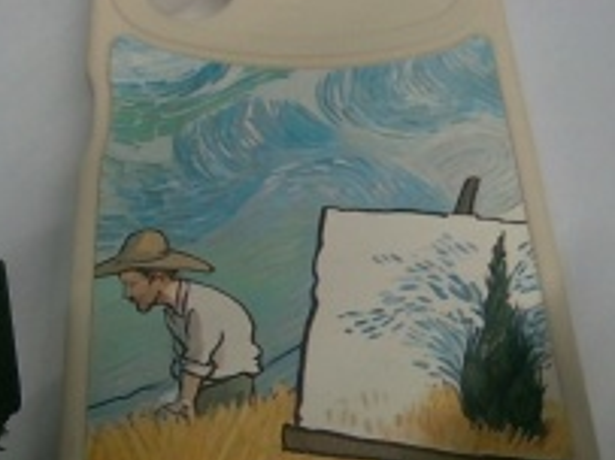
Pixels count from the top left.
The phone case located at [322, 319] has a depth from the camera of 0.104 m.
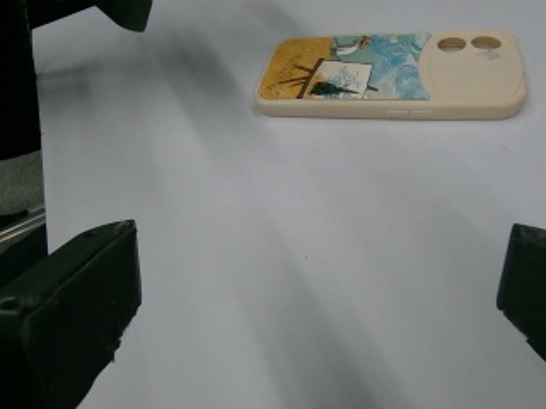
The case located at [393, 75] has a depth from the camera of 0.237 m.
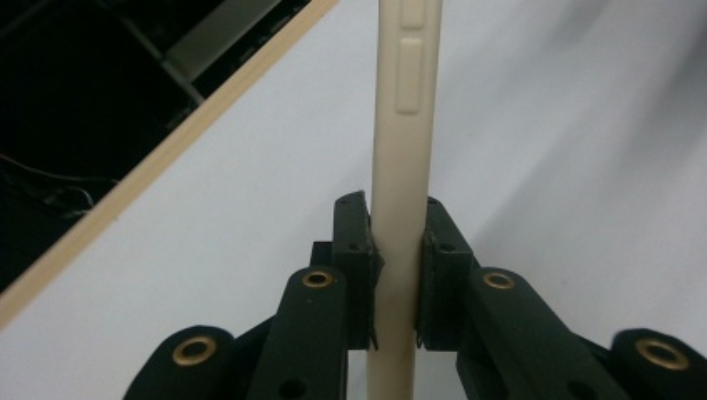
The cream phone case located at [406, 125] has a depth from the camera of 0.076 m.
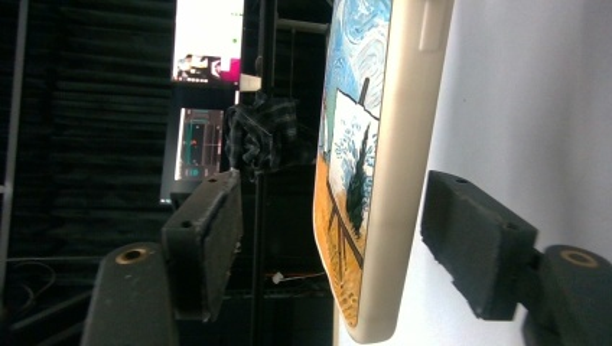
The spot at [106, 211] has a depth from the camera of 1.617 m.
